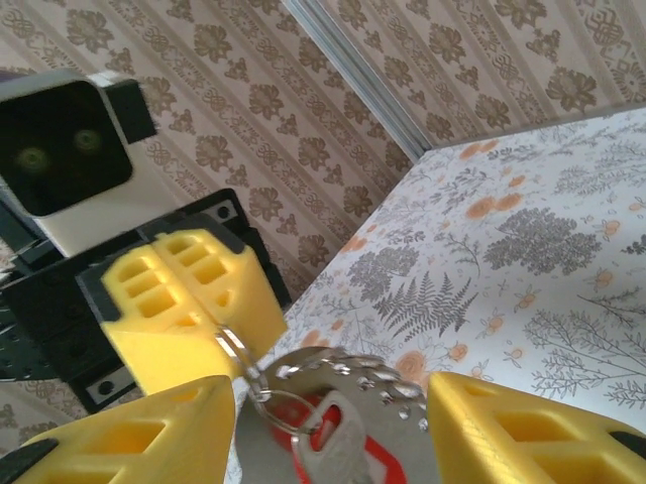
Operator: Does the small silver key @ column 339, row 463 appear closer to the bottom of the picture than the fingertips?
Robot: yes
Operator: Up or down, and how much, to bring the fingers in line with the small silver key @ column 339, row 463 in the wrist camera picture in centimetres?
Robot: 3.0 cm down
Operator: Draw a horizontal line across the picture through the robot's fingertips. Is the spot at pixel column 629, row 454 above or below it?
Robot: below
